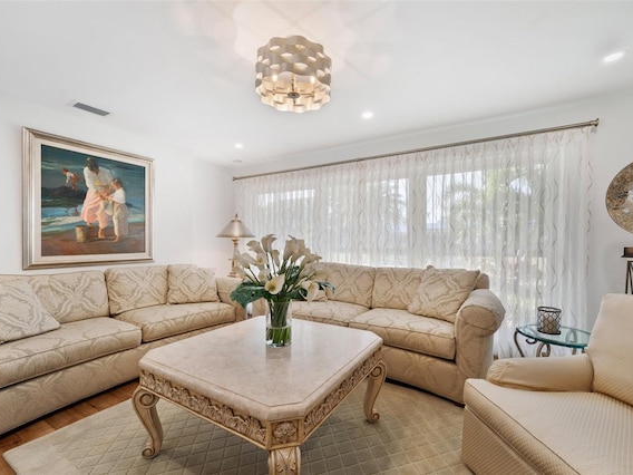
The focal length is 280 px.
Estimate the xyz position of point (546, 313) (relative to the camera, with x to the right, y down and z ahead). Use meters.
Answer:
(1.74, 0.58, 2.08)

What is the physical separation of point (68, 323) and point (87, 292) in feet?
1.10

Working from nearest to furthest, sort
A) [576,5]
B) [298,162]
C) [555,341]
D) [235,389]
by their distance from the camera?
[235,389]
[576,5]
[555,341]
[298,162]

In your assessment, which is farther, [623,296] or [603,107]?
[603,107]

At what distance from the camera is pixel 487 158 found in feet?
9.27

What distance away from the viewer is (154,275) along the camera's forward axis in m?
3.19

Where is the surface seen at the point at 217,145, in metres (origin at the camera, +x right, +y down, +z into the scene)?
(-1.27, -1.19, 3.66)

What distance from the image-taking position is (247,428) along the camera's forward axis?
3.56ft

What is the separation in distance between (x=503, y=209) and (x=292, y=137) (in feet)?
7.95

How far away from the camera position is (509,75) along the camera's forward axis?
2051 millimetres

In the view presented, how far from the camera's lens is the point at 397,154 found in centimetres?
329

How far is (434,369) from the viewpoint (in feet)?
6.95

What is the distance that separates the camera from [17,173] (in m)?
2.54

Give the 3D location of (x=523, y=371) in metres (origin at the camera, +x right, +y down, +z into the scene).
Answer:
(1.03, 0.67, 1.38)

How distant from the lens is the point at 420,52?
1805 millimetres

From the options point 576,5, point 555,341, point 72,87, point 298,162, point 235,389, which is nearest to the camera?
point 235,389

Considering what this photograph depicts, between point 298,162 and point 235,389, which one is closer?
point 235,389

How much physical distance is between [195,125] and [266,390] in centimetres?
283

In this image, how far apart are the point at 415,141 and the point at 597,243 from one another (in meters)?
1.96

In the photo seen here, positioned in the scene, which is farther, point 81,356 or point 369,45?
point 81,356

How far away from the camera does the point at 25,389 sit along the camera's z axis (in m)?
1.79

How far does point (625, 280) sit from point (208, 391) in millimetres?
3197

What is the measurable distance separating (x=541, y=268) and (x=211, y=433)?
118 inches
